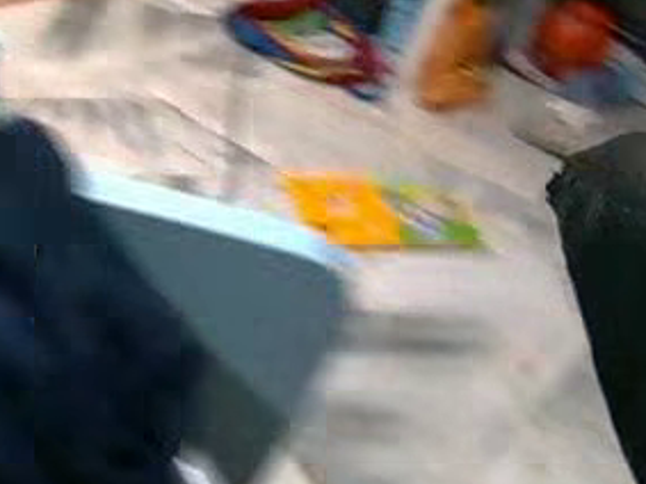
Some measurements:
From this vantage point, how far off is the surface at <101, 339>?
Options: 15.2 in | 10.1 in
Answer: 15.2 in
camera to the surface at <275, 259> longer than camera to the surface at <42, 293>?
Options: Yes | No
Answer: Yes
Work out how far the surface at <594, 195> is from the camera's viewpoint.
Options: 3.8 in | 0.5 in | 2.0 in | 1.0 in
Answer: 3.8 in
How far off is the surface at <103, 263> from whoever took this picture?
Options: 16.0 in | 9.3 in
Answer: 16.0 in
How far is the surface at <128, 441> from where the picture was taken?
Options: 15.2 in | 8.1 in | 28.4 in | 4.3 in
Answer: 15.2 in
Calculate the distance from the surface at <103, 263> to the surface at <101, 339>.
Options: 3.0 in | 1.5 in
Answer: 1.5 in
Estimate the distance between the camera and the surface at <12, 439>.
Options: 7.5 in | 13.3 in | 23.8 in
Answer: 13.3 in
